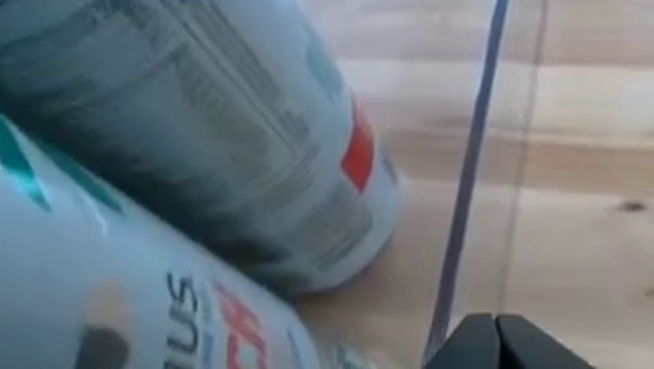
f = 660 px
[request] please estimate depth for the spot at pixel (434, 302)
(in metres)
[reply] 0.190 m
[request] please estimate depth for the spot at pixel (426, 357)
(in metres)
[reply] 0.184 m
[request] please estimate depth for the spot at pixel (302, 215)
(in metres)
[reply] 0.168 m
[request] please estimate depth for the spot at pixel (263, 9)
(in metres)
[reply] 0.136 m
